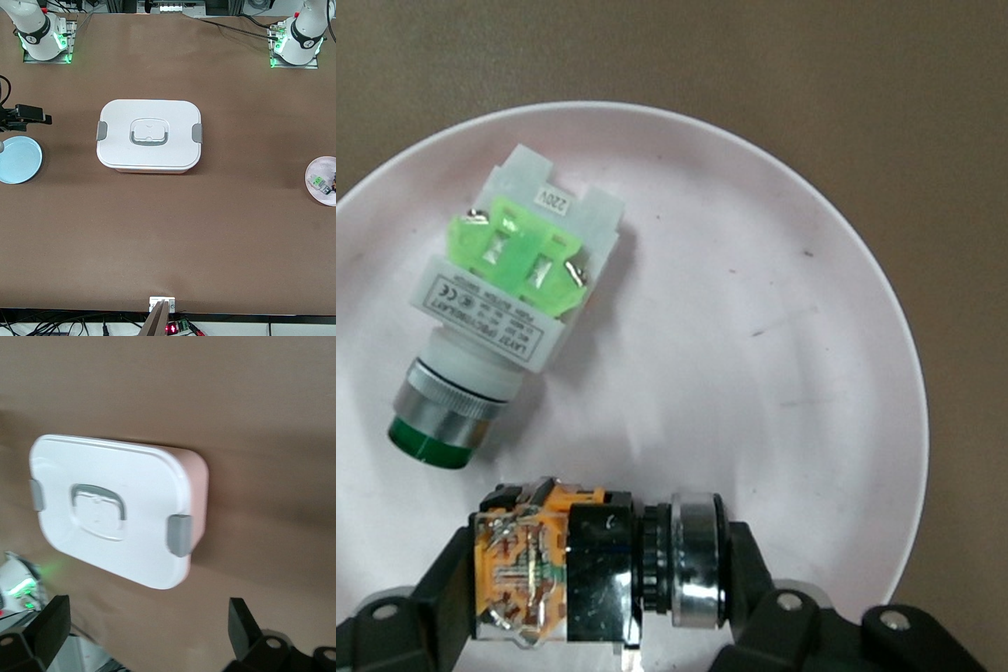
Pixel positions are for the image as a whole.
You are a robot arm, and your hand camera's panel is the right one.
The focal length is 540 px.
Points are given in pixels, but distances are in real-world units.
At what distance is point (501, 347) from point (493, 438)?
42 millimetres

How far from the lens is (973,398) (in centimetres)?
17.2

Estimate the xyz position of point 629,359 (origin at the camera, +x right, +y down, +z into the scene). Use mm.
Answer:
(-13, 7, 161)

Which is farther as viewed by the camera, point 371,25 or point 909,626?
point 371,25

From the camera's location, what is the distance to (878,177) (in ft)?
0.549

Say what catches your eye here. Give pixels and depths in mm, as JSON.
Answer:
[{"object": "pale pink plate", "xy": [789, 294], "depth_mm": 164}, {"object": "orange switch", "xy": [553, 565], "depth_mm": 132}]

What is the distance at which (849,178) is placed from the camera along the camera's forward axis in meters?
0.167

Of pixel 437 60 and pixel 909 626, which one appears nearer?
pixel 909 626

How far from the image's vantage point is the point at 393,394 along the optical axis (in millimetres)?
154

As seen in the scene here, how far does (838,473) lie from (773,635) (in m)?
0.074

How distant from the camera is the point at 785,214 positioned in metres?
0.156

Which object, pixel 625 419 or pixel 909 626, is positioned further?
pixel 625 419

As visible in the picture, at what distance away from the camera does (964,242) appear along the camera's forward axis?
0.170 m

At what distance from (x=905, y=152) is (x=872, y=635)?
133 mm

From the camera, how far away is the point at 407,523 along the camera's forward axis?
0.155m

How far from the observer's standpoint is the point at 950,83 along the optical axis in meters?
0.168

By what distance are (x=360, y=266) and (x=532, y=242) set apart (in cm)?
5.6

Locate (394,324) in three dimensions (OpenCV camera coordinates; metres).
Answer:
(-0.081, -0.003, 0.152)
